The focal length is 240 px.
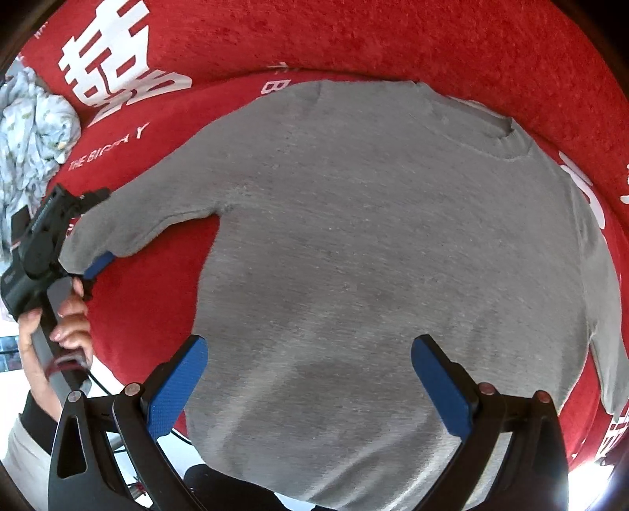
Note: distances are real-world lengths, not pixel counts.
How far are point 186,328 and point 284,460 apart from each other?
134 millimetres

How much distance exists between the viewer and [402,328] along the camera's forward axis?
0.157 m

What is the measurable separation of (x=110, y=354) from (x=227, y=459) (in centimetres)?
16.9

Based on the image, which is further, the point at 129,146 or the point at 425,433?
the point at 129,146

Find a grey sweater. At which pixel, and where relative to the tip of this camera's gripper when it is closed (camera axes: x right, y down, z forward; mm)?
(374, 251), offset (45, -43, 35)

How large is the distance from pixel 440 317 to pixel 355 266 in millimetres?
75

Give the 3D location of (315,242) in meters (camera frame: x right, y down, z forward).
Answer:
(0.006, -0.013, 0.169)

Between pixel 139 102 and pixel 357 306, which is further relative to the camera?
pixel 139 102

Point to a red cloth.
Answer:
(393,35)

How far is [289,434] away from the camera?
14.4cm

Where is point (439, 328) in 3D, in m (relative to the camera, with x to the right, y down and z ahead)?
(0.097, 0.049, 0.153)

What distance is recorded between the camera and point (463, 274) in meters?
0.154

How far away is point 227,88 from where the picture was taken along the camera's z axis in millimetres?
228

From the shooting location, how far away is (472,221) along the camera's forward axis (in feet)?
0.527

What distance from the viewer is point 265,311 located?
0.166 metres

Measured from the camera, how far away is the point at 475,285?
0.152m

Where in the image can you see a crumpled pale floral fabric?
(35, 130)

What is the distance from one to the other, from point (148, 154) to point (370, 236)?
27.4 centimetres

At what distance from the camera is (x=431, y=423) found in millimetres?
134

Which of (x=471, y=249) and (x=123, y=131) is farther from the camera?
(x=123, y=131)
